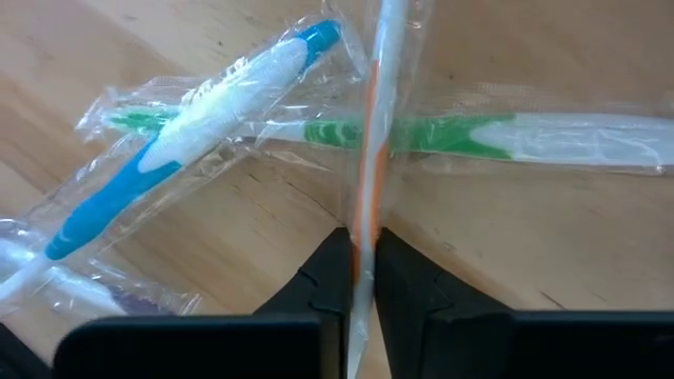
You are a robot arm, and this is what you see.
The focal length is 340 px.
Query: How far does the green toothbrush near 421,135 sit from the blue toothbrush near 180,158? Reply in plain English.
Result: The Euclidean distance from the blue toothbrush near 180,158 to the green toothbrush near 421,135 measures 7.1cm.
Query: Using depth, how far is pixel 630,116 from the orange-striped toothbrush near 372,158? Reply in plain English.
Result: The actual distance between pixel 630,116 and the orange-striped toothbrush near 372,158 is close to 7.0cm.
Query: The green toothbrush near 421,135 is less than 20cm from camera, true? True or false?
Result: true
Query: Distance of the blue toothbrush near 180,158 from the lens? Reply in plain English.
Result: Measured from the camera, the blue toothbrush near 180,158 is 10.0cm away.
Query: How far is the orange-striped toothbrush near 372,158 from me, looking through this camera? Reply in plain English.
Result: From the viewpoint of this photo, the orange-striped toothbrush near 372,158 is 10.0cm away.
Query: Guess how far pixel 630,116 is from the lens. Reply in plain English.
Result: The image puts pixel 630,116 at a depth of 9.1cm.
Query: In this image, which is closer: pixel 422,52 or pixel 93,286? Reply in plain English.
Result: Of the two, pixel 422,52 and pixel 93,286, the one nearest the camera is pixel 422,52.
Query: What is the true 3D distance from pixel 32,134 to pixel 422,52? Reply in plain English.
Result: The segment joining pixel 32,134 and pixel 422,52 has a length of 15.9cm.
